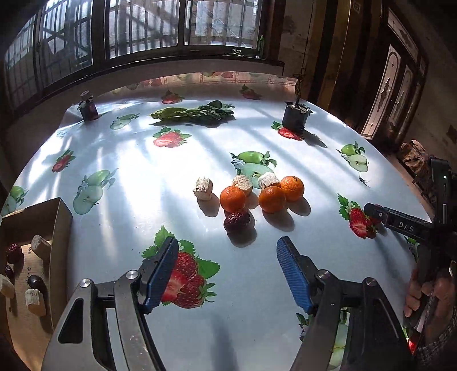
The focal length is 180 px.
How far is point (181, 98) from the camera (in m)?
0.483
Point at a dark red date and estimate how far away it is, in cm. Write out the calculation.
Location: (236, 222)
Edges: (224, 227), (250, 217)
Apparent size = √((250 - 224)² + (227 - 217)²) = 28 px
Actual size ≈ 3.1 cm
Distance = focal length × actual size / apparent size = 180 × 3.1 / 28 = 19.9 cm
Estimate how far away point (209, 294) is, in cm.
14.4
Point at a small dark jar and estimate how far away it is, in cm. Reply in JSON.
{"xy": [88, 109], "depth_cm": 38.0}
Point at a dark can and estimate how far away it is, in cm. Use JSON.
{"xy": [295, 117], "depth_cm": 35.9}
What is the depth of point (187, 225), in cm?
19.3
